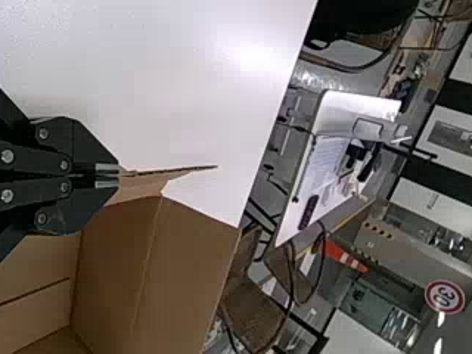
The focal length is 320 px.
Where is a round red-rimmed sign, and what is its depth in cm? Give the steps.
Location: (444, 297)
Edge pixels: (444, 280), (444, 313)
Span in the image = 313 - 280 = 33 px
Physical span ≈ 44.1 cm
Distance from the camera = focal length × physical span / span in the image = 320 × 44.1 / 33 = 427.6 cm
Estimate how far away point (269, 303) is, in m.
1.802
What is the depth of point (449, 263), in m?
6.979
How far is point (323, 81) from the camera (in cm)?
285.7
